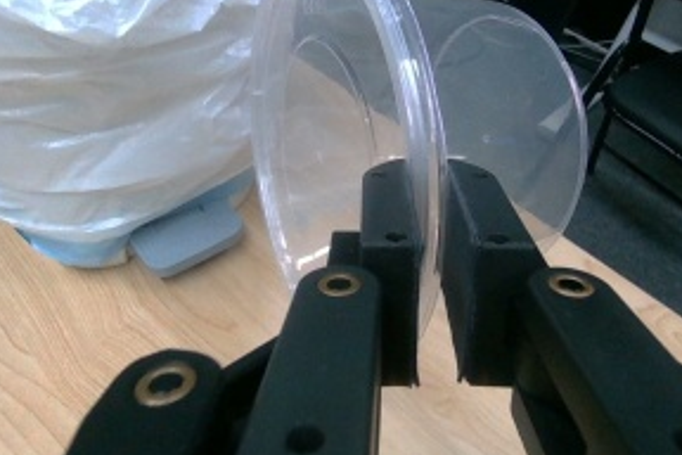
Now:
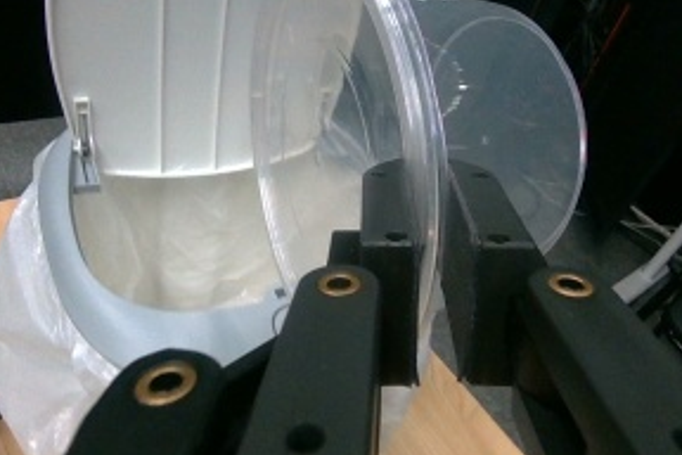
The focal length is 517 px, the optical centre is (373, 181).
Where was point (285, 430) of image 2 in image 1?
on the gripper
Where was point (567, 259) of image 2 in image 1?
hidden
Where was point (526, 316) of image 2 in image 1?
on the gripper
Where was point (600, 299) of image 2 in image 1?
on the gripper
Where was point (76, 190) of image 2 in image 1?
out of view
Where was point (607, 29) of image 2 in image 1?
out of view
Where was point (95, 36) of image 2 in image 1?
out of view
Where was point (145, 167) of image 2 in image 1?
out of view
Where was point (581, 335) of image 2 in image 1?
on the gripper
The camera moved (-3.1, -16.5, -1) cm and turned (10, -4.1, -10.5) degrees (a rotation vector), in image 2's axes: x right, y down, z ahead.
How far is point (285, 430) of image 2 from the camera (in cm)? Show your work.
In image 1: it moves with the camera, so can't triangulate
Depth by eye ≈ 4.8 cm
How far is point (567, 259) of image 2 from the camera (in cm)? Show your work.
In image 1: hidden, so can't triangulate
Depth by eye ≈ 170.4 cm
